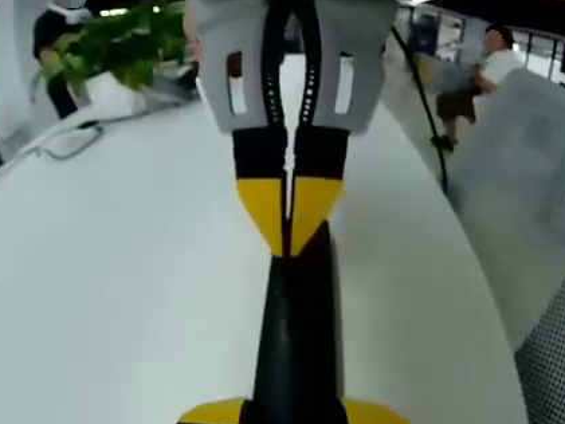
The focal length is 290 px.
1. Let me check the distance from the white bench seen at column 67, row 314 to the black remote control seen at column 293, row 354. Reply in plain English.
The distance is about 0.167 metres.
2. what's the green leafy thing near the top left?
it's a plant in a light-coloured pot.
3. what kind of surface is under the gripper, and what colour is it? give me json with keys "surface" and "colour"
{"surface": "table", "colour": "white"}
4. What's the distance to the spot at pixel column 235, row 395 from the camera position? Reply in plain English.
Maybe 0.115 metres.
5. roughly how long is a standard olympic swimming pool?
an olympic swimming pool is 50 metres long.
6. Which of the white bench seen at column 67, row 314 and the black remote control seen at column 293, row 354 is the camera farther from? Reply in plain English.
The white bench, by depth.
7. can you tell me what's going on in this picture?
a grey gripper with yellow tips is over a long black object on a white table, with a plant and a couple of people blurred in the background.
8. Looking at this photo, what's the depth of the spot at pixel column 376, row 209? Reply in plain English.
That's 0.228 metres.
